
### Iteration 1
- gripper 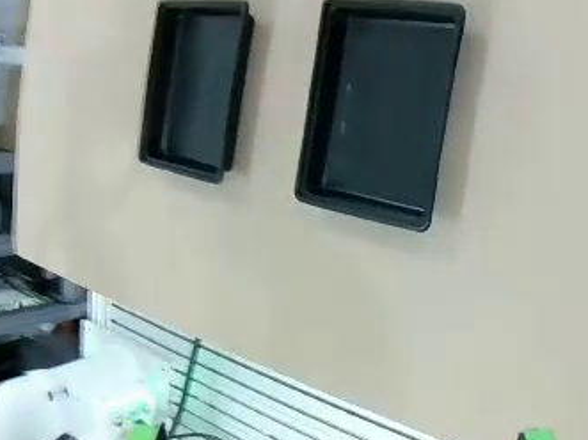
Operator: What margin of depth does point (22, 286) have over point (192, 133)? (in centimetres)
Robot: 149.2 centimeters.
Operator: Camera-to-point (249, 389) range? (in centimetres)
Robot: 88.2 centimeters.

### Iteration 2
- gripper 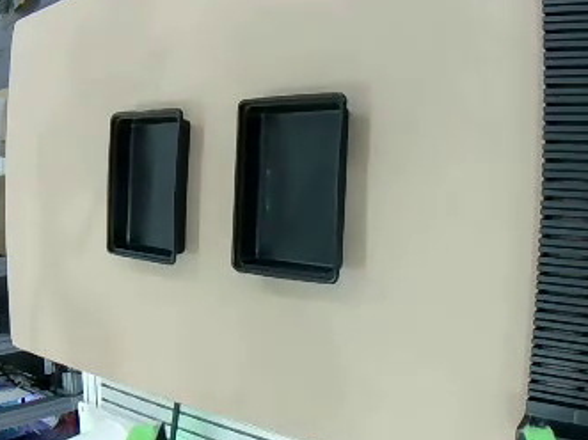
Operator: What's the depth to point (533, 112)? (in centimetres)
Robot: 52.9 centimeters.
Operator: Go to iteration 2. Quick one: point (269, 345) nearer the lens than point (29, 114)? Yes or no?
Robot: Yes.
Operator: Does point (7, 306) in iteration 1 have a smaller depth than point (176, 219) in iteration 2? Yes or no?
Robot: No.

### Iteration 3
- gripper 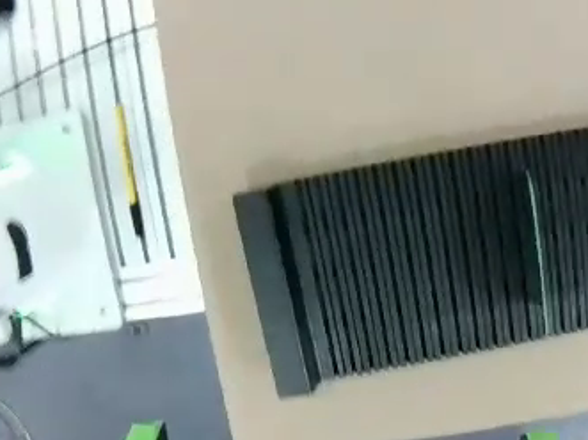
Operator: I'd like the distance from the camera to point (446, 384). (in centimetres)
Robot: 55.8 centimeters.
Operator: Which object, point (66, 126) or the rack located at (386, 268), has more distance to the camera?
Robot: Point (66, 126).
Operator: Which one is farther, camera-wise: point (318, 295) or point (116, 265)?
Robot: Point (116, 265).
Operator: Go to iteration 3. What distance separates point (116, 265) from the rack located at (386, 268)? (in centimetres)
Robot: 32.3 centimeters.

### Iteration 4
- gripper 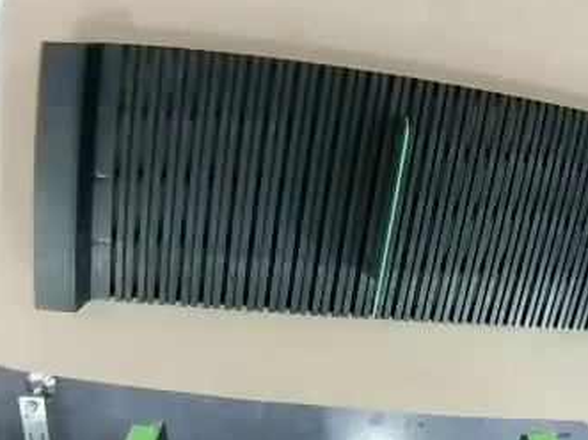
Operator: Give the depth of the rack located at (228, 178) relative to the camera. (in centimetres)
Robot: 42.5 centimeters.
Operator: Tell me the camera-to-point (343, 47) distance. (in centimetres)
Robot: 42.8 centimeters.
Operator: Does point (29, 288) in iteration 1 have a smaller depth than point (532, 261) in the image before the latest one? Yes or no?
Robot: No.
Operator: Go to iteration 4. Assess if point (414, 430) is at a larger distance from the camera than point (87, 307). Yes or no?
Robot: Yes.
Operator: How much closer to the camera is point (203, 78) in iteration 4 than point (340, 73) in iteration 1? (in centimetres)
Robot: 18.0 centimeters.
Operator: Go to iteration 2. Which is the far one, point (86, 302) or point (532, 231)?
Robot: Point (86, 302).
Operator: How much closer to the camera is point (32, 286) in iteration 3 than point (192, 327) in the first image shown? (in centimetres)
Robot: 10.5 centimeters.
